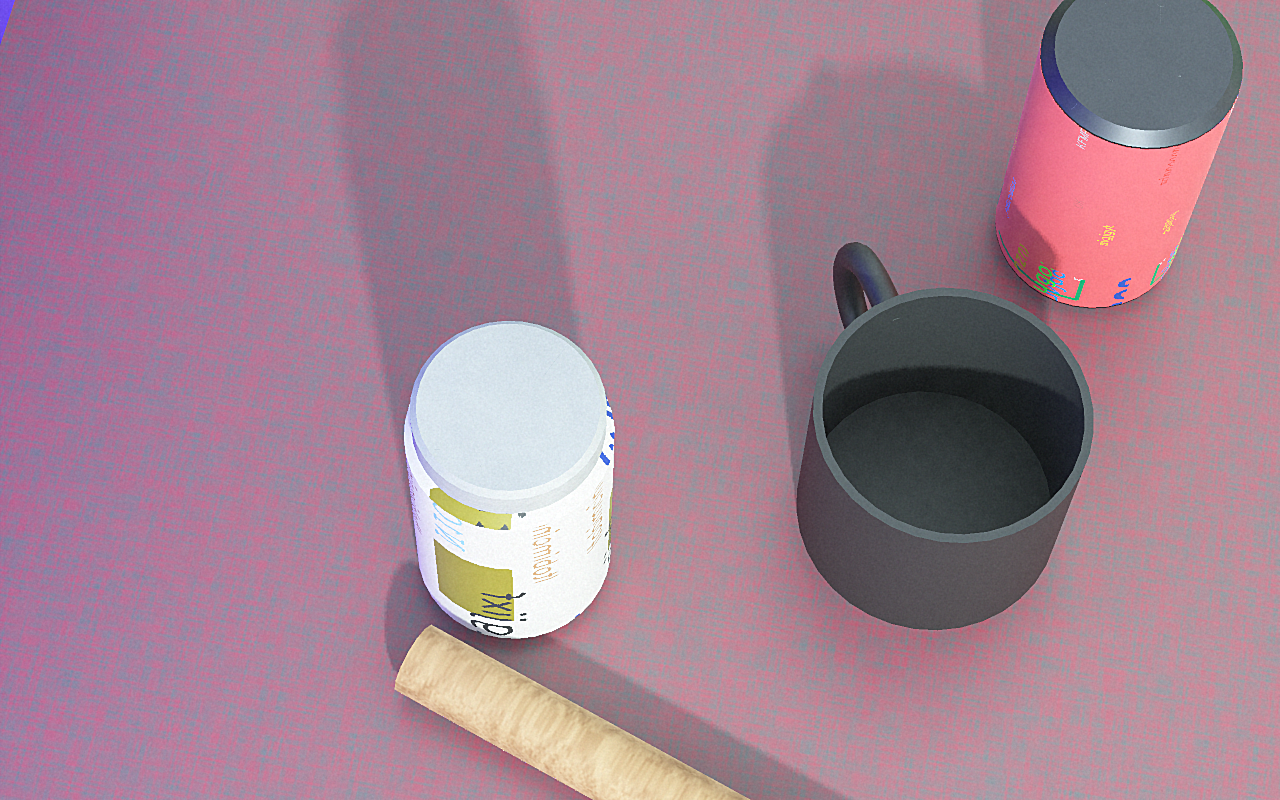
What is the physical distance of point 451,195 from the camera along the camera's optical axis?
1.079 m

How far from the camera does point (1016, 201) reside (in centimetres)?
103.5

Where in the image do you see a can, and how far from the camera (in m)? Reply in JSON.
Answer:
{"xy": [1115, 145], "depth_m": 0.960}

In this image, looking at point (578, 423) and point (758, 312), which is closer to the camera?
point (578, 423)

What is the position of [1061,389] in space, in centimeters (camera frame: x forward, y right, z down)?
(98.5, 13.9, -0.3)

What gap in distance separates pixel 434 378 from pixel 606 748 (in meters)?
0.139

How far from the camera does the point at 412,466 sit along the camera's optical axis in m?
0.923

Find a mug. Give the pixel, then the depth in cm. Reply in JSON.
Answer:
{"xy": [938, 449], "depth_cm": 103.6}

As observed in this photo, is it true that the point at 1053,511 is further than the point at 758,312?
No

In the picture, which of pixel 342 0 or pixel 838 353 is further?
pixel 342 0

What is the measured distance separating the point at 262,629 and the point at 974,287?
0.280 metres

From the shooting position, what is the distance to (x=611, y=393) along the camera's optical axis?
1047mm

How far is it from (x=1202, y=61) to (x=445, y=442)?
0.910ft

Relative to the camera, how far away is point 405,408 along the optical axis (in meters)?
1.043

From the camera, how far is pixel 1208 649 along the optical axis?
1.011m

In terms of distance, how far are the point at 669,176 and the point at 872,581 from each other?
18.3cm

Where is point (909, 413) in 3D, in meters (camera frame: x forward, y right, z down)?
(1.042, 0.094, 0.005)

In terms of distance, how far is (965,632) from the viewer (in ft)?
3.320

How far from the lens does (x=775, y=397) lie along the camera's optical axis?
1048 millimetres
